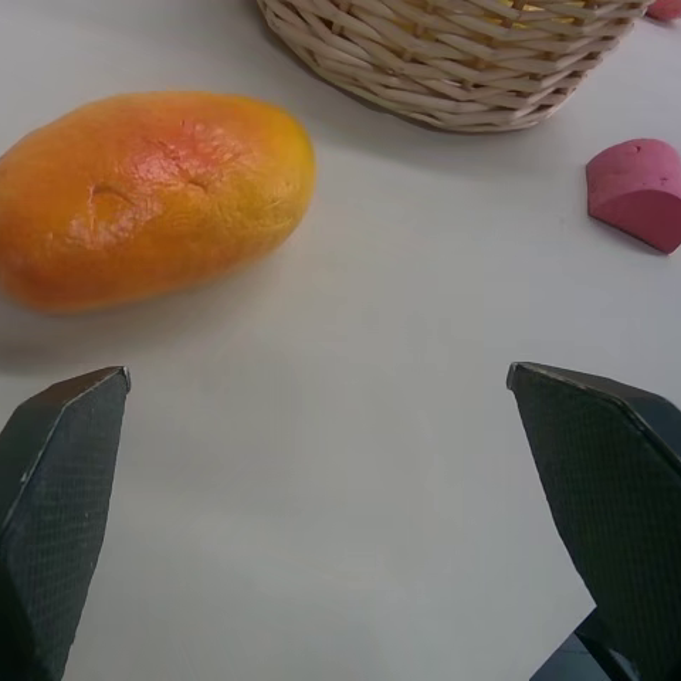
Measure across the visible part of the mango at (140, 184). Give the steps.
Physical size ≈ 5.3 cm
Edges: (117, 96), (168, 291)
Size in pixels = sqrt((168 - 117)^2 + (291 - 96)^2) = 202 px
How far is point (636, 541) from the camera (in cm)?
6.7
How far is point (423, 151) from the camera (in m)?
0.242
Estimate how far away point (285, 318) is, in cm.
17.2
